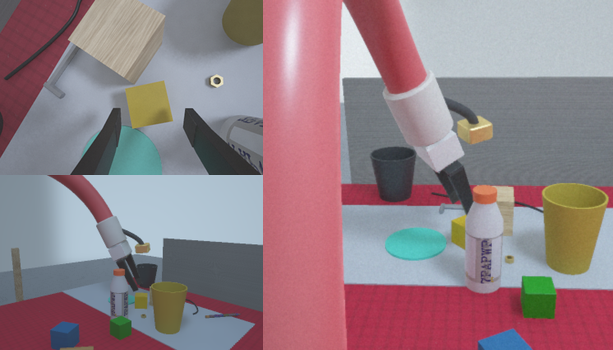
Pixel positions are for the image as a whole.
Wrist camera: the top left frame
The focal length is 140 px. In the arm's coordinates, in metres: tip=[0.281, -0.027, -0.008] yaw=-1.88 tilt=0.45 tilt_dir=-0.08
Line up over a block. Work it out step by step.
Block: pixel (149, 105)
Going straight down, the gripper lands at: (152, 114)
Offset right in the image ≈ -0.004 m
Offset up in the image ≈ 0.008 m
Image right, in the arm's axes = (cos(yaw), sin(yaw)) = (cos(-1.88), sin(-1.88)) = (-0.304, -0.953)
Image up, in the arm's axes = (-sin(yaw), cos(yaw)) = (0.953, -0.304)
Move = offset right × image right + offset up × image up = -0.004 × (-0.304, -0.953) + 0.008 × (0.953, -0.304) = (0.009, 0.001) m
Goal = tip + move = (0.281, -0.027) + (0.009, 0.001) = (0.290, -0.026) m
Length of the move = √(0.009² + 0.001²) = 0.009 m
Already lined up (within 0.02 m)? 0.009 < 0.02, so yes
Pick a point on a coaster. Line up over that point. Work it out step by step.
Coaster: pixel (133, 165)
Going straight down, the gripper lands at: (152, 114)
Offset right in the image ≈ -0.024 m
Offset up in the image ≈ -0.061 m
Image right, in the arm's axes = (cos(yaw), sin(yaw)) = (cos(-1.88), sin(-1.88)) = (-0.304, -0.953)
Image up, in the arm's axes = (-sin(yaw), cos(yaw)) = (0.953, -0.304)
Move = offset right × image right + offset up × image up = -0.024 × (-0.304, -0.953) + (-0.061) × (0.953, -0.304) = (-0.051, 0.041) m
Goal = tip + move = (0.281, -0.027) + (-0.051, 0.041) = (0.230, 0.014) m
Length of the move = √((-0.051)² + 0.041²) = 0.065 m
Already lined up (within 0.02 m)? 0.065 ≥ 0.02, so no
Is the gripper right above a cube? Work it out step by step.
Cube: pixel (120, 33)
Going straight down, the gripper lands at: (152, 114)
Offset right in the image ≈ -0.025 m
Offset up in the image ≈ 0.070 m
Image right, in the arm's axes = (cos(yaw), sin(yaw)) = (cos(-1.88), sin(-1.88)) = (-0.304, -0.953)
Image up, in the arm's axes = (-sin(yaw), cos(yaw)) = (0.953, -0.304)
Move = offset right × image right + offset up × image up = -0.025 × (-0.304, -0.953) + 0.070 × (0.953, -0.304) = (0.074, 0.003) m
Goal = tip + move = (0.281, -0.027) + (0.074, 0.003) = (0.355, -0.024) m
Length of the move = √(0.074² + 0.003²) = 0.074 m
Lined up (within 0.02 m)? 0.074 ≥ 0.02, so no
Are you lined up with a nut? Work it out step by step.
Nut: pixel (218, 78)
Going straight down, the gripper lands at: (152, 114)
Offset right in the image ≈ 0.074 m
Offset up in the image ≈ 0.036 m
Image right, in the arm's axes = (cos(yaw), sin(yaw)) = (cos(-1.88), sin(-1.88)) = (-0.304, -0.953)
Image up, in the arm's axes = (-sin(yaw), cos(yaw)) = (0.953, -0.304)
Move = offset right × image right + offset up × image up = 0.074 × (-0.304, -0.953) + 0.036 × (0.953, -0.304) = (0.012, -0.081) m
Goal = tip + move = (0.281, -0.027) + (0.012, -0.081) = (0.293, -0.108) m
Length of the move = √(0.012² + (-0.081)²) = 0.082 m
Lined up (within 0.02 m)? 0.082 ≥ 0.02, so no
